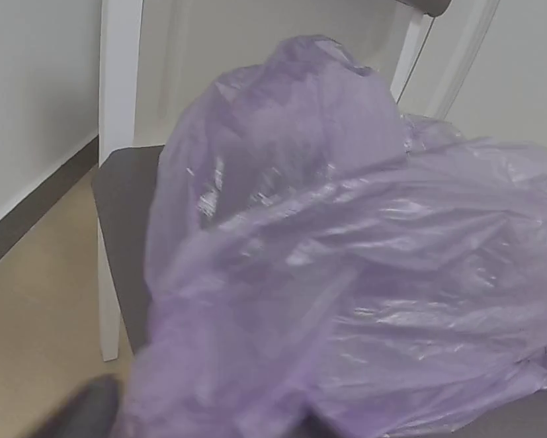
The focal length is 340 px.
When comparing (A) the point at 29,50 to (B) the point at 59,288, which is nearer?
(A) the point at 29,50

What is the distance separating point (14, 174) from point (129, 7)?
1.774 feet

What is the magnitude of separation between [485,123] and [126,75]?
50.1cm

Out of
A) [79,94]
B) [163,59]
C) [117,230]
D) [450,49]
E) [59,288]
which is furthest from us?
[79,94]

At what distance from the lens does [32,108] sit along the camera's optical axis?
53.8cm

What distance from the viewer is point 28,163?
57.8 centimetres

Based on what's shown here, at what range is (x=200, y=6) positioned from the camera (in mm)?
427

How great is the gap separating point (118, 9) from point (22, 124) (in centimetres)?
49.7

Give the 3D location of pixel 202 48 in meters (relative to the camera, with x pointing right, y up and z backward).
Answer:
(-0.095, 0.252, -0.464)

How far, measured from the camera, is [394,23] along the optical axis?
1.263 feet

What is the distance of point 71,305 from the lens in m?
0.556

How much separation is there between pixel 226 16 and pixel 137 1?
0.271 meters

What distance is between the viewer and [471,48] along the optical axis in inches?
16.64

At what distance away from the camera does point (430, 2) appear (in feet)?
1.127

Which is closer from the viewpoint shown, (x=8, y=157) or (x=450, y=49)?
(x=450, y=49)

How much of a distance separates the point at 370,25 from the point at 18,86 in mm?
588

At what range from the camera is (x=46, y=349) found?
1.571ft

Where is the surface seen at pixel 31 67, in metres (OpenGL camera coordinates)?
(-0.436, 0.286, -0.493)

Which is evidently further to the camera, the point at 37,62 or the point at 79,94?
the point at 79,94

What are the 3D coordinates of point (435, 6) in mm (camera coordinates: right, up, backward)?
(200, 238, -352)

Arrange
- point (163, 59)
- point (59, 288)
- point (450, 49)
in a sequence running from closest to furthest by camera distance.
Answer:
1. point (450, 49)
2. point (163, 59)
3. point (59, 288)

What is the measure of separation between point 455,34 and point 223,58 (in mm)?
327

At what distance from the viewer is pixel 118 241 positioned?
0.191 m
